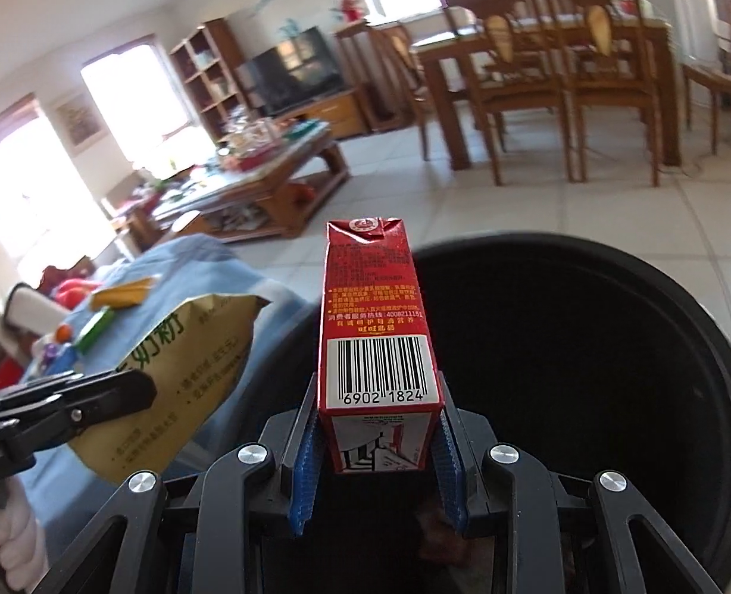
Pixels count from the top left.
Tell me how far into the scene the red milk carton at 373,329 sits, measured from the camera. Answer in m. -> 0.11 m
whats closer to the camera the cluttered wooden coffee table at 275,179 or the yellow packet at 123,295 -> The yellow packet
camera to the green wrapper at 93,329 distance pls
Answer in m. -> 0.43 m
